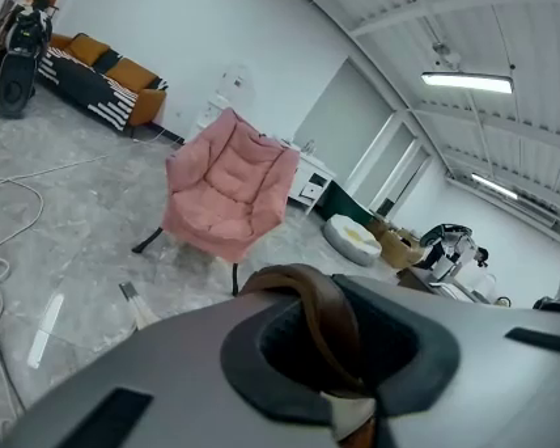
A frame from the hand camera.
ok so the surface at column 418, row 211 and the surface at column 336, row 24, which one is further away from the camera in this shot
Options: the surface at column 336, row 24 | the surface at column 418, row 211
Answer: the surface at column 418, row 211
What distance is the surface at column 216, row 71 from the camera at?
Options: 92 cm | 138 cm | 207 cm
Answer: 207 cm
I'd like the distance from the camera to the surface at column 423, row 129.
Options: 1123 cm | 315 cm | 2118 cm | 595 cm
Answer: 315 cm
How far away from the viewer does the surface at column 504, row 176 sit?
Options: 157 cm | 78 cm | 222 cm | 111 cm
Answer: 222 cm
Under 460 cm from the camera, the surface at column 369, row 254?
Options: Yes | No
Answer: Yes
How far is the surface at column 378, row 33 from me, looking through this camera?
Options: 332 cm | 651 cm | 1280 cm | 169 cm
Answer: 169 cm
Q: distance between the surface at column 418, row 211 and the surface at column 378, row 33?
Options: 441 cm | 312 cm
Answer: 441 cm
